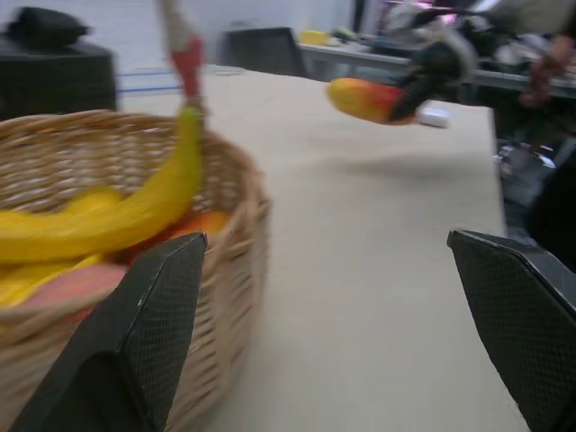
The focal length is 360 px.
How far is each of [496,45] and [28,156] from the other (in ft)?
1.572

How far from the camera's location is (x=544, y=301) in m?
0.064

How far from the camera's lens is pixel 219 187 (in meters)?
0.261

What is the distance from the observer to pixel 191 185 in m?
0.252

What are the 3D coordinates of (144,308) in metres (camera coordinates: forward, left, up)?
(0.063, 0.025, -0.016)

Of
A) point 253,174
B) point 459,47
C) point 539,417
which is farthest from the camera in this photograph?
point 459,47

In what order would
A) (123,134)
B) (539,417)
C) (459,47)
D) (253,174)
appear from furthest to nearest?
(459,47) → (123,134) → (253,174) → (539,417)

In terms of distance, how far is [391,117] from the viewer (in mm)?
465

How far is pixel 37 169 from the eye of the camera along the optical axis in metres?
0.259

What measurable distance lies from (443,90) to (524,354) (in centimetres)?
43.0

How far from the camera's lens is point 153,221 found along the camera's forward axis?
0.814 feet

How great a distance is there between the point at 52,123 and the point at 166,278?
243mm

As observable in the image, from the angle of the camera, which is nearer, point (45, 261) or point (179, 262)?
point (179, 262)

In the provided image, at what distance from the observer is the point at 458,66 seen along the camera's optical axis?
1.332 feet

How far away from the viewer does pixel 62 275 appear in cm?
18.5

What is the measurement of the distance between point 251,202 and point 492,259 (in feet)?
0.373

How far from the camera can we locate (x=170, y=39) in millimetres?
222

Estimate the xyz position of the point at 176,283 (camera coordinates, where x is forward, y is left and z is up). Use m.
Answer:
(0.079, 0.025, -0.015)

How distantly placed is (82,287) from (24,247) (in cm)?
6.5

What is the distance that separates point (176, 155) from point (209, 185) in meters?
0.035

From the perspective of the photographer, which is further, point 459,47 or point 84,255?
point 459,47

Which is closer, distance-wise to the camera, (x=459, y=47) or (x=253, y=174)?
(x=253, y=174)

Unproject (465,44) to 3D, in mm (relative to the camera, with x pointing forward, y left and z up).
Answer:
(403, -204, 199)
